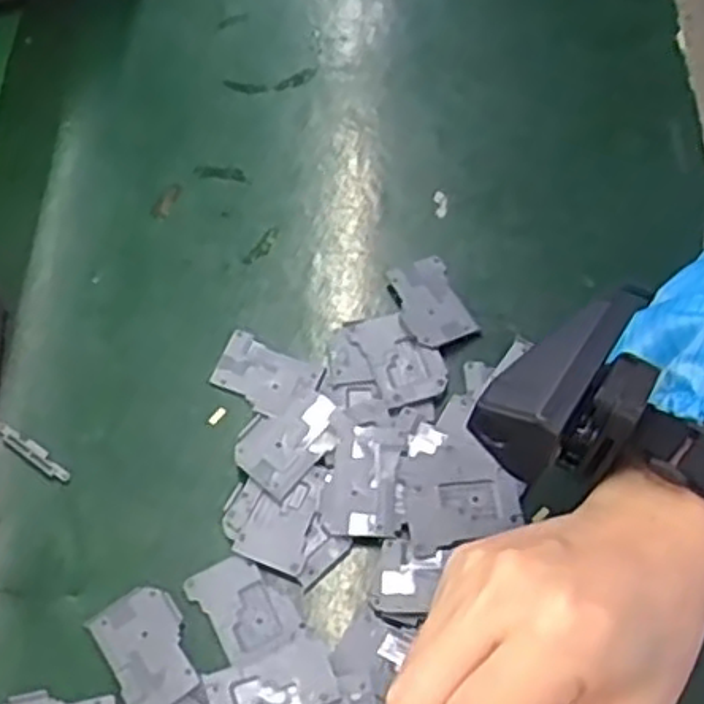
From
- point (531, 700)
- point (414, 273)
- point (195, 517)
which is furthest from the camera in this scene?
point (414, 273)

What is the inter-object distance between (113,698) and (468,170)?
0.293m

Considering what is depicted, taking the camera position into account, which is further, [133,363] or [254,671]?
[133,363]

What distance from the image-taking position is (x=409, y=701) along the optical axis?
0.776ft

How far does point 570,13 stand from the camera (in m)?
0.474

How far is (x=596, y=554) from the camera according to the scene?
254 mm

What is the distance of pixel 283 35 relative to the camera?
1.605ft

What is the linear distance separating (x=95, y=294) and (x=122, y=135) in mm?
93

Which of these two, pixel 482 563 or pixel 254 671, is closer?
pixel 482 563

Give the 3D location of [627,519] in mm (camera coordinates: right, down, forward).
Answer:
(87, 53, 279)

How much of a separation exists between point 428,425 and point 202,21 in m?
0.267

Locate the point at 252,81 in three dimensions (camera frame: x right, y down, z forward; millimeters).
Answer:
(-53, -145, 480)

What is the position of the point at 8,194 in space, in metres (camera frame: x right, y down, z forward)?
(-0.175, -0.080, 0.453)

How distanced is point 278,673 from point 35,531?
0.121 metres

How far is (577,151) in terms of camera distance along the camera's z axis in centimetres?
45.7

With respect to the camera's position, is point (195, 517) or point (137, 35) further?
point (137, 35)

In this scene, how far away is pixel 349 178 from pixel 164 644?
0.240 meters

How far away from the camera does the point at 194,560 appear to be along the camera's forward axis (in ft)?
1.201

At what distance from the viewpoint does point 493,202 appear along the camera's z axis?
444 mm

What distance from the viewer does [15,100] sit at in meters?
0.476

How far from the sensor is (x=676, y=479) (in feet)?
0.928

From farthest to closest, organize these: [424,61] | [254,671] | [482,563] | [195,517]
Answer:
[424,61] → [195,517] → [254,671] → [482,563]

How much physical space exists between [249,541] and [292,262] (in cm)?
13.8
